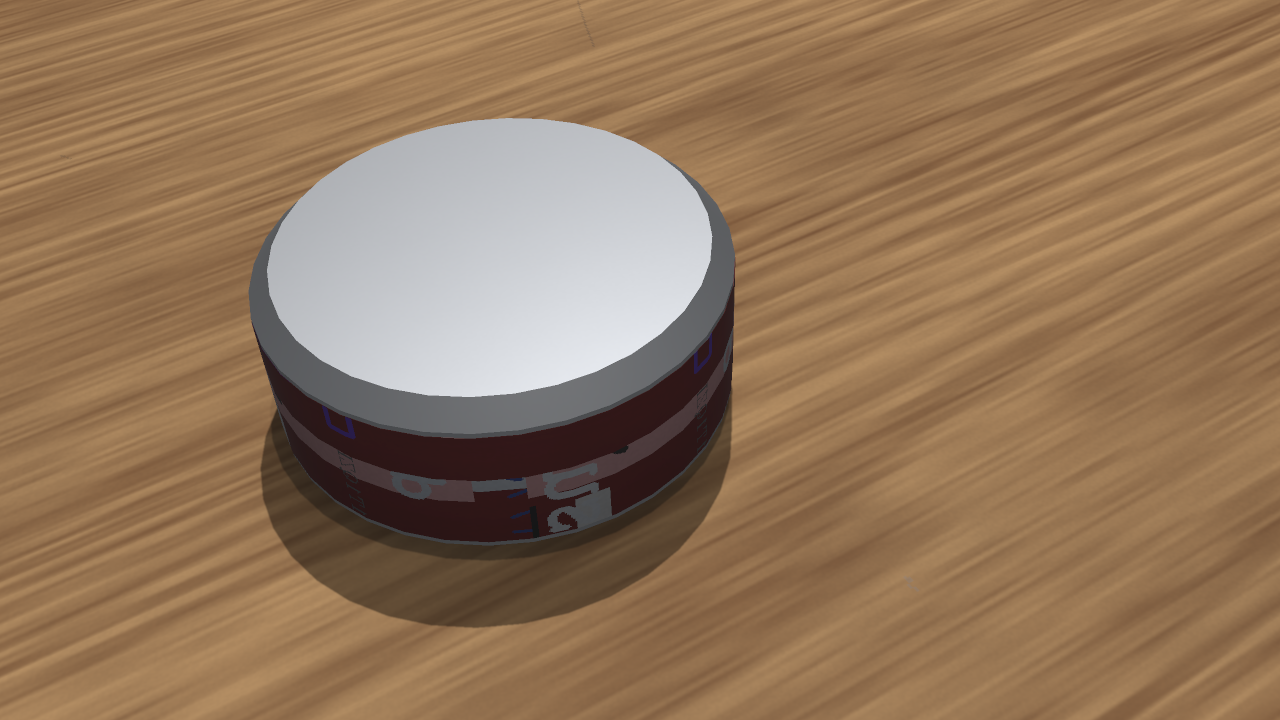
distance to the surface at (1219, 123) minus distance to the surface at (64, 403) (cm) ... 6
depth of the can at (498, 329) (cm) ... 22
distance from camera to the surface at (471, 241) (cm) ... 24
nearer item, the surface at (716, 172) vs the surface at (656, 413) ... surface at (656, 413)
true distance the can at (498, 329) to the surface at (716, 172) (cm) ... 11
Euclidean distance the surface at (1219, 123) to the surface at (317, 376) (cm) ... 22
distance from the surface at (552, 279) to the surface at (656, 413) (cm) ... 3
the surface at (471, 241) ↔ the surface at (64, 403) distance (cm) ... 9
